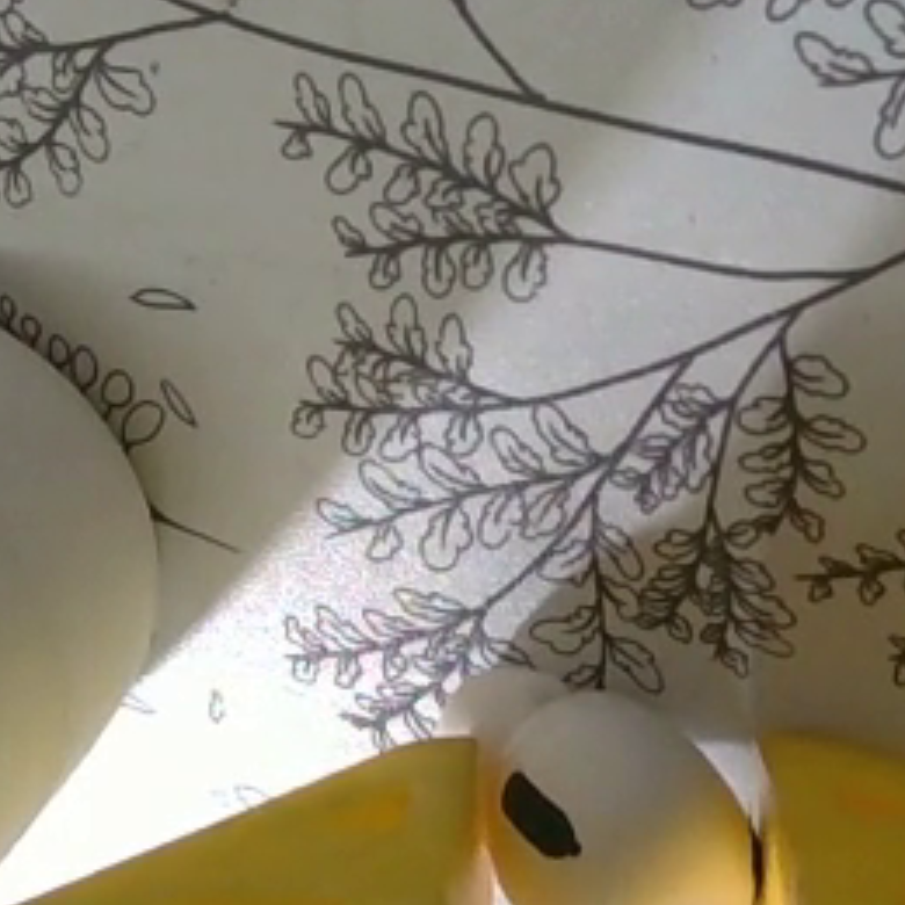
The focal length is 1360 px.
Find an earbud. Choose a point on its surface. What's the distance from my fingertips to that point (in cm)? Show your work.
Where the fingertips would meet: at (622, 802), depth ≈ 9.3 cm
Earbud: at (621, 844), depth ≈ 8.6 cm
Ahead = object depth - fingertip depth = 8.6 - 9.3 = -0.7 cm
Right of the fingertips ≈ 0.0 cm
Down from the fingertips ≈ 0.0 cm
Total distance = √(ahead² + right² + down²) = √((-0.7)² + 0.0² + 0.0²) = 0.7 cm
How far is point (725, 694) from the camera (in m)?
0.092
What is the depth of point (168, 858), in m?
0.073
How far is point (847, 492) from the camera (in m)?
0.083
